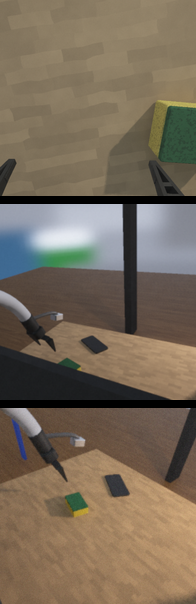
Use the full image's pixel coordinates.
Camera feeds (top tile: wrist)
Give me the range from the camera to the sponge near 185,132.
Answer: 15.4 centimetres
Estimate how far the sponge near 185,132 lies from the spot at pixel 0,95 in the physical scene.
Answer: 19.1 centimetres
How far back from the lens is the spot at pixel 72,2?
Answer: 15.9 centimetres
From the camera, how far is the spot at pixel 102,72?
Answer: 17.3 centimetres
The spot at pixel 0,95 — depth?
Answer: 17.1 centimetres
